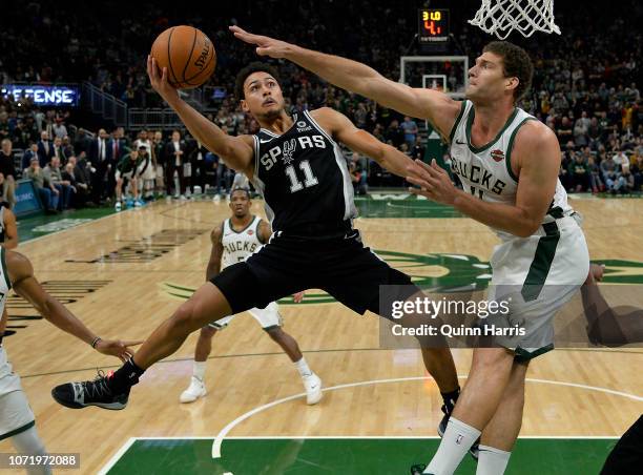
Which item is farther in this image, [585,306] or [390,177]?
[390,177]

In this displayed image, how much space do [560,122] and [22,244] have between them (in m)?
16.5

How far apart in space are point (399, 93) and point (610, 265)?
9072 mm

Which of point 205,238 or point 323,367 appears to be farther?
point 205,238

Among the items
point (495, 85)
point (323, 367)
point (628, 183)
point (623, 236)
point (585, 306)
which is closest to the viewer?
point (495, 85)

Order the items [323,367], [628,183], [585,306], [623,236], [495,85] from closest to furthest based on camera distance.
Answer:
[495,85], [585,306], [323,367], [623,236], [628,183]

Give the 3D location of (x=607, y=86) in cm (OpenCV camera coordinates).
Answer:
(947, -499, 2822)

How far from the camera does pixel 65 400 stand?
4.59m

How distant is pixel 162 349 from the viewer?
4613 mm

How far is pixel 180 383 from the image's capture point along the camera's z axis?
745 cm

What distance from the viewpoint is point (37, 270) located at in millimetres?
12648

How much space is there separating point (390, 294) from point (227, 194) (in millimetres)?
19428

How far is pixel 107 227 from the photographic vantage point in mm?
17203

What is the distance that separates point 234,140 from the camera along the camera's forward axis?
15.3 ft

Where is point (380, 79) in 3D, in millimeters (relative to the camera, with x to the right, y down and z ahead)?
(304, -810, 4371)

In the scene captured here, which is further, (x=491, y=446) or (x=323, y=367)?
(x=323, y=367)

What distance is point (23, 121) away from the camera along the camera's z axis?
20.7m

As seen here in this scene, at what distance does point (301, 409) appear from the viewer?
6.77 m

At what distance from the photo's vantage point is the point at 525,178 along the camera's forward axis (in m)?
3.93

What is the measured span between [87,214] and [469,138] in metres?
16.1

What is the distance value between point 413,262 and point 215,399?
628cm

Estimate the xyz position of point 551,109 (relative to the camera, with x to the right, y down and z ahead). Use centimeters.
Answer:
(705, -392, 2620)

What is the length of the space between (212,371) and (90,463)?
7.24 feet
